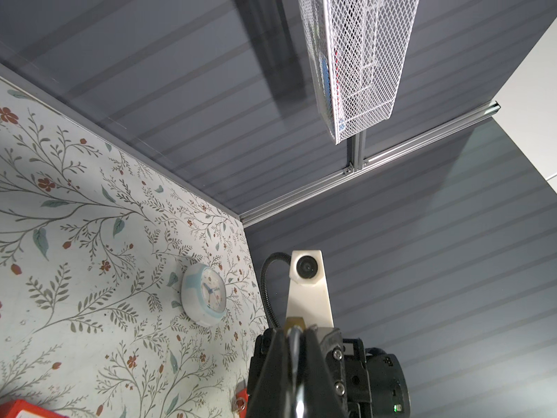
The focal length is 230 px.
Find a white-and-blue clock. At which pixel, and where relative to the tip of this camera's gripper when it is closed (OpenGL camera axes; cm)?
(202,295), offset (-13.3, -8.7, -31.6)

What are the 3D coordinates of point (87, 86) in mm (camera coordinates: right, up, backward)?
(-278, 167, -362)

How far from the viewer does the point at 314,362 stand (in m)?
0.073

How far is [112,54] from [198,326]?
413 mm

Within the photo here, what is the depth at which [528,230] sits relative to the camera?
0.628m

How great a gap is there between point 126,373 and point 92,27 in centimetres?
39.2

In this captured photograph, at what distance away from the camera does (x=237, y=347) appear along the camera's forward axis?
519 mm

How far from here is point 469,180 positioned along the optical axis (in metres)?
0.711

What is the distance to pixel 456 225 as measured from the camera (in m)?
0.689

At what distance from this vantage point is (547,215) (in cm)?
62.4

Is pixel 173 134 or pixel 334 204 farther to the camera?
pixel 334 204

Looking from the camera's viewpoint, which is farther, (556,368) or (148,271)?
(556,368)

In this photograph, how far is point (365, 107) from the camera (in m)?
0.366

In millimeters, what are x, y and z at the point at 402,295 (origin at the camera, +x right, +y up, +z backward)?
(376, -244, -683)

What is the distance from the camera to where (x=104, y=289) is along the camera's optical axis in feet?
0.980

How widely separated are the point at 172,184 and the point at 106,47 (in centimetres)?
24.6

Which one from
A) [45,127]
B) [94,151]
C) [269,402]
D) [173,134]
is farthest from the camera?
[173,134]

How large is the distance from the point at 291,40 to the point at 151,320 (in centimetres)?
45.3
